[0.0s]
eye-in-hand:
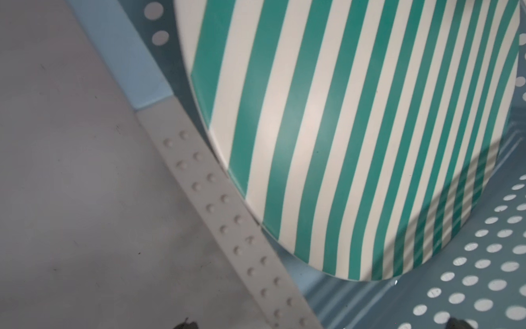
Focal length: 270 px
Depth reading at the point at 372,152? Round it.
0.15 m
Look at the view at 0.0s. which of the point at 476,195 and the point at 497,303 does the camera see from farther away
the point at 476,195
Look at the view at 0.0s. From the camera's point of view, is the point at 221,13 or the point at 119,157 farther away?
the point at 119,157
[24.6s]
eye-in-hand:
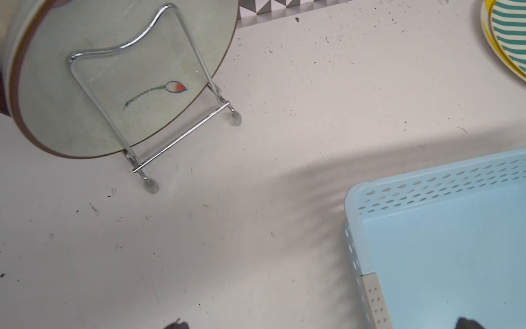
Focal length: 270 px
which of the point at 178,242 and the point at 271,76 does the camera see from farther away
the point at 271,76
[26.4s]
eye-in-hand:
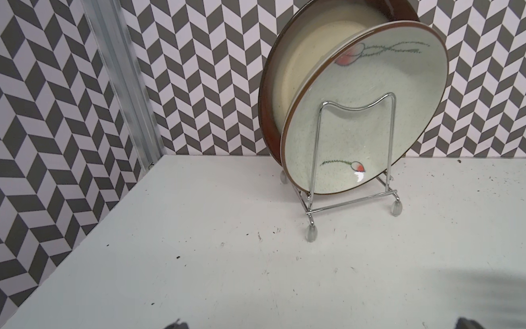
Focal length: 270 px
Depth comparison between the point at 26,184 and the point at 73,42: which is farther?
the point at 73,42
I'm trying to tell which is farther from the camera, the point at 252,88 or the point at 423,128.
the point at 252,88
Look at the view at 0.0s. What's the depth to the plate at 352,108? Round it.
0.14 m
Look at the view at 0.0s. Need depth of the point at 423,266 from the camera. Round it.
0.18 m
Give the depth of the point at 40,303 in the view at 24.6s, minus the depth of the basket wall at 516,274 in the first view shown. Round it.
0.14 m
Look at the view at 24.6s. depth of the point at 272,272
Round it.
0.27 m
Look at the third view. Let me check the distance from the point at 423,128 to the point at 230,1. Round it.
0.30 m
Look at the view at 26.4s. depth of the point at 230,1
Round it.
0.39 m
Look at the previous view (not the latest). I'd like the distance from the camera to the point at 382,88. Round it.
0.36 m
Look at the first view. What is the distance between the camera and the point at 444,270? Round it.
0.16 m
